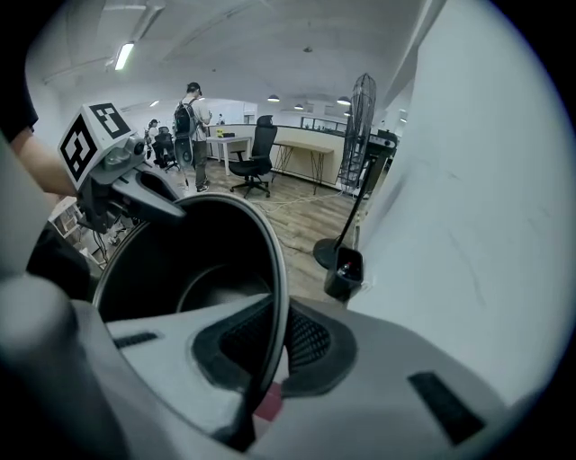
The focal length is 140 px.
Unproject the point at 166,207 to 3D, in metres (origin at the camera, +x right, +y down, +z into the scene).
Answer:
(-0.145, -0.026, 0.141)

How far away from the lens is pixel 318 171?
2.366 metres

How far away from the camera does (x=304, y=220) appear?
5.566 ft

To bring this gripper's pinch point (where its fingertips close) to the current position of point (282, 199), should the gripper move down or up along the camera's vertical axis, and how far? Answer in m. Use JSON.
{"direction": "up", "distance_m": 0.506}

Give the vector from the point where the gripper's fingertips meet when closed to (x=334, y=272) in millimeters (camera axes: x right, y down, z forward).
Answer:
(370, 251, 765)

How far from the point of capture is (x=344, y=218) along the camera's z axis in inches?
70.78

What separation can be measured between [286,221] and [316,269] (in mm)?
705

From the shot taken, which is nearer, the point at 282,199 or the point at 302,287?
the point at 302,287

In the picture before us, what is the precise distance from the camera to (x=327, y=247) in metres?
1.327

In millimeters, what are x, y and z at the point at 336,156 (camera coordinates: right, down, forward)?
(948, -1248, 2096)

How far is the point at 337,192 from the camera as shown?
2.388 m

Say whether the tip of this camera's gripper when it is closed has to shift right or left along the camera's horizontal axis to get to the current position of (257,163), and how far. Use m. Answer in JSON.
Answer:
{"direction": "left", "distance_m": 0.314}

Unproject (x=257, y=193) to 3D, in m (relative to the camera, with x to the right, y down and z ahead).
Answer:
(-0.376, -0.560, 2.109)

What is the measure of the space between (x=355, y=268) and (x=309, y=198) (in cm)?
144.5

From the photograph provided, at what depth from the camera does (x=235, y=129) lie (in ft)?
8.246

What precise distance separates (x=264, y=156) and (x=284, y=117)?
410.0 centimetres

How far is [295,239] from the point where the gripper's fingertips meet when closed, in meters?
1.345

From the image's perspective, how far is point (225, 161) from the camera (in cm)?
255.9

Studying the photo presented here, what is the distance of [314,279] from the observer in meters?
1.100

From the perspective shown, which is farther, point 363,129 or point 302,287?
point 302,287

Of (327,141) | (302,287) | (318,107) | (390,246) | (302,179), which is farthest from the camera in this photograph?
(318,107)

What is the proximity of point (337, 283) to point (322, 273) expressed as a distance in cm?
27.5

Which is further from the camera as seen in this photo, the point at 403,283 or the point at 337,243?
the point at 337,243

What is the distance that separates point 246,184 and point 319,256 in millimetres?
1616

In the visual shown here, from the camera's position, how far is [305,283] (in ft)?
3.511

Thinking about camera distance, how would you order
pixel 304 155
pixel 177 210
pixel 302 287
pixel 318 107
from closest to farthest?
1. pixel 177 210
2. pixel 302 287
3. pixel 304 155
4. pixel 318 107

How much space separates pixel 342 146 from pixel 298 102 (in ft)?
11.719
